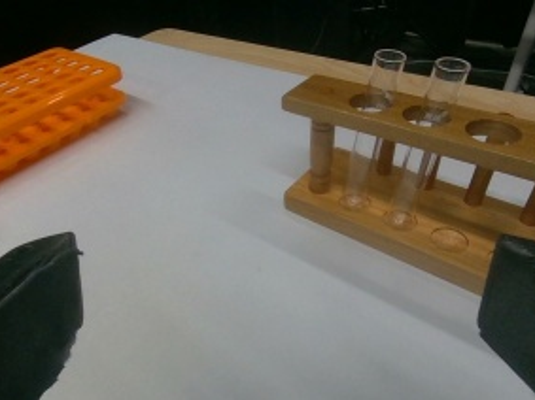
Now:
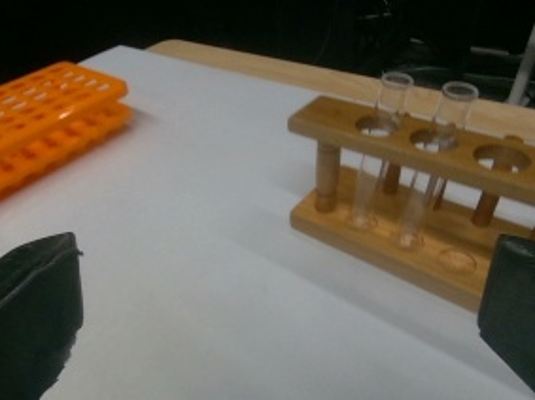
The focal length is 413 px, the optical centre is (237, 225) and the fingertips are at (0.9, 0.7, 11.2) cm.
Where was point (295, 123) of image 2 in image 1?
[289, 101]
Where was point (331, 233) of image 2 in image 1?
[325, 213]
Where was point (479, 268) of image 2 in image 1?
[471, 246]
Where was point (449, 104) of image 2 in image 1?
[441, 82]
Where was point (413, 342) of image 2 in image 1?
[406, 319]
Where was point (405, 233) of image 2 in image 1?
[398, 212]
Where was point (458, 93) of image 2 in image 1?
[450, 67]
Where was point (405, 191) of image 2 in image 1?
[398, 172]
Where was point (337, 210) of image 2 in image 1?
[331, 191]
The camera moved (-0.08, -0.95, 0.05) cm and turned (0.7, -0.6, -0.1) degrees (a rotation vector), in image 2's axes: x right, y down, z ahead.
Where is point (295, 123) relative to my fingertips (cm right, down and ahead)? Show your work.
Match in image 1: (289, 101)
Lens distortion: small
With the camera's turn undone = (289, 101) rotated by (-0.7, 0.6, 0.1) degrees = (293, 106)
Shift in y = 106 - 123 = -17 px
Pixels from centre = 106 - 225 = -119 px
Depth = (focal length * move down - pixels from centre * move ahead) / shift = (413 * (-0.95) - (-119) * 0.05) / (-17) = (-392.35 - (-5.95)) / (-17) = -386.4 / (-17) = 22.7 cm
Right of the camera = (x - centre x) * depth / focal length = (295 - 237) * 22.7 / 413 = 3.2 cm
Down from the camera = (y - centre y) * depth / focal length = (123 - 225) * 22.7 / 413 = -5.6 cm
Offset = (right, down, depth) - fingertips = (3.2, -5.6, 22.7) - (0.9, 0.7, 11.2) = (2.3, -6.3, 11.5) cm
Between the fingers? no
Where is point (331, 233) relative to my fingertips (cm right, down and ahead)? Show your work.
Match in image 1: (325, 213)
Lens distortion: small
With the camera's turn undone = (325, 213) rotated by (-0.7, 0.6, 0.1) degrees = (330, 218)
Shift in y = 218 - 233 = -15 px
Pixels from centre = 218 - 225 = -7 px
Depth = (focal length * move down - pixels from centre * move ahead) / shift = (413 * (-0.95) - (-7) * 0.05) / (-15) = (-392.35 - (-0.35)) / (-15) = -392 / (-15) = 26.1 cm
Right of the camera = (x - centre x) * depth / focal length = (331 - 237) * 26.1 / 413 = 5.9 cm
Down from the camera = (y - centre y) * depth / focal length = (233 - 225) * 26.1 / 413 = 0.5 cm
Offset = (right, down, depth) - fingertips = (5.9, 0.5, 26.1) - (0.9, 0.7, 11.2) = (5.0, -0.2, 14.9) cm
Between the fingers? no
